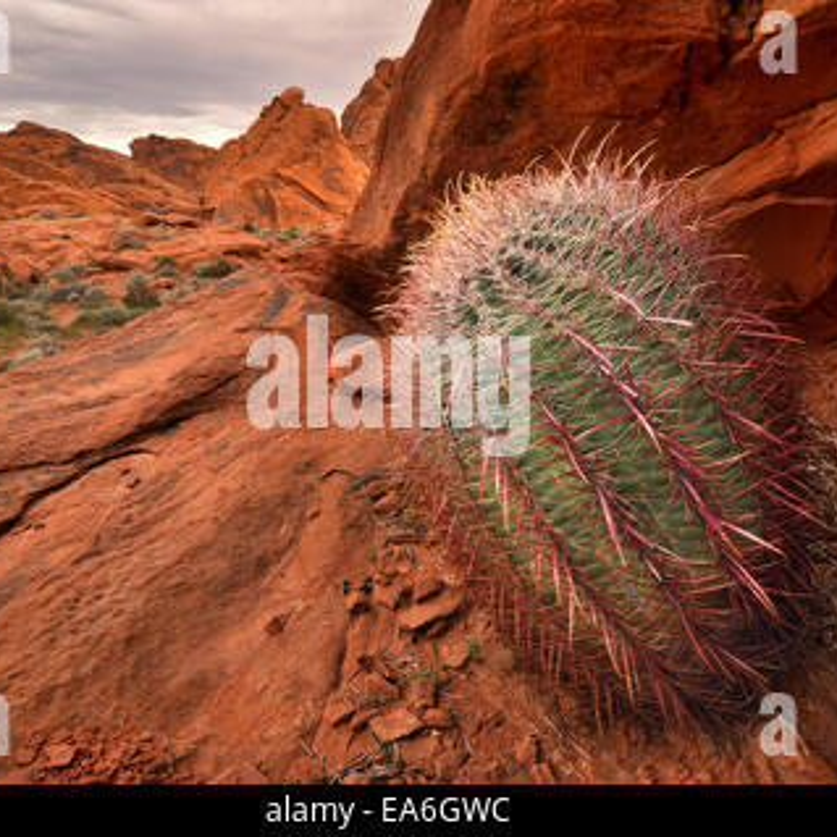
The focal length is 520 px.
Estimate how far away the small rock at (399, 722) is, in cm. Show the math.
Opposite edges: (373, 735), (418, 716)
True size: about 14.3 cm
Size in the image = sqrt((418 - 373)^2 + (735 - 716)^2) = 49 px
Depth = focal length * true size / size in the image = 520 * 14.3 / 49 = 151.8 cm
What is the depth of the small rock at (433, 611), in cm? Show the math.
Opposite edges: (398, 626), (462, 599)
True size: about 25.1 cm
Size in the image = sqrt((462 - 398)^2 + (626 - 599)^2) = 69 px
Depth = focal length * true size / size in the image = 520 * 25.1 / 69 = 189.2 cm
